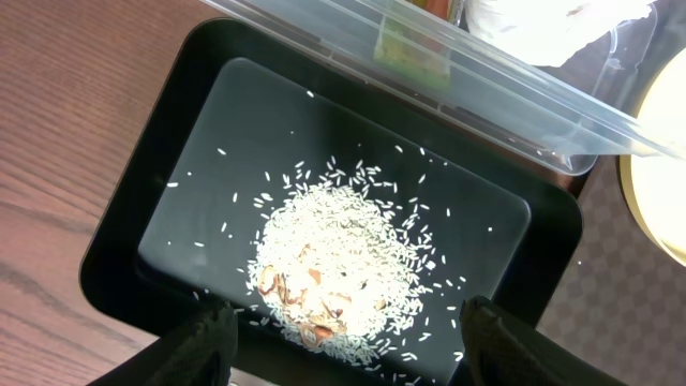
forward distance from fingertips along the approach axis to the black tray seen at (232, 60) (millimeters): 176
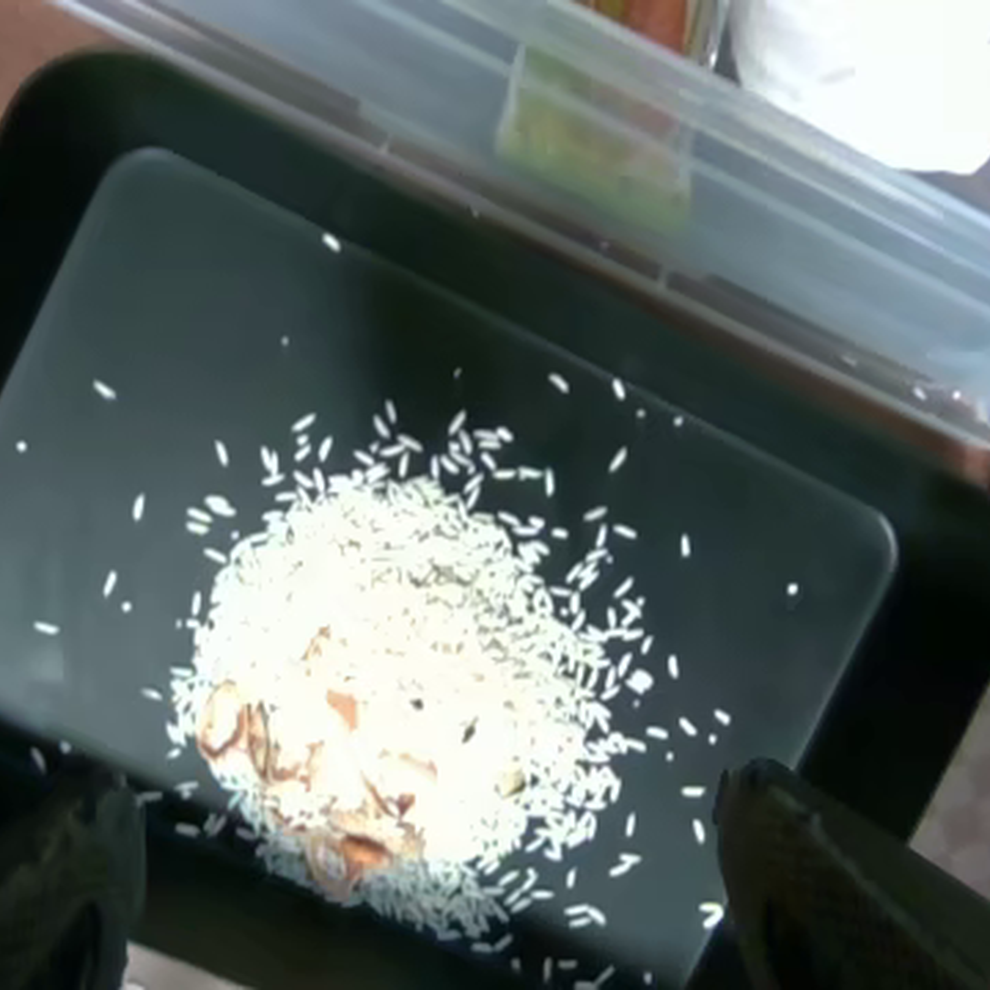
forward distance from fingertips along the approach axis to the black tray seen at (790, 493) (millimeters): 158
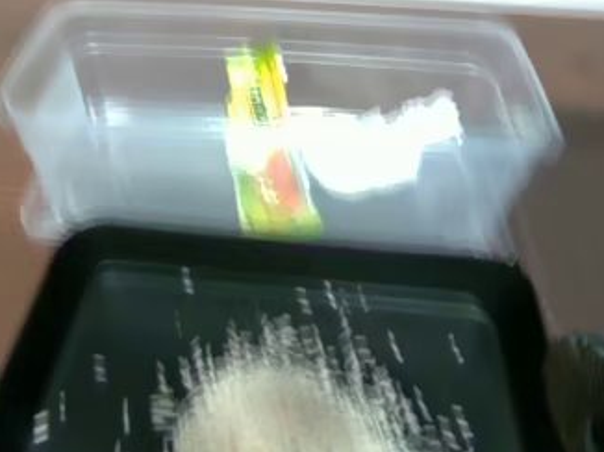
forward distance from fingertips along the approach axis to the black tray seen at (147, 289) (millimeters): 221
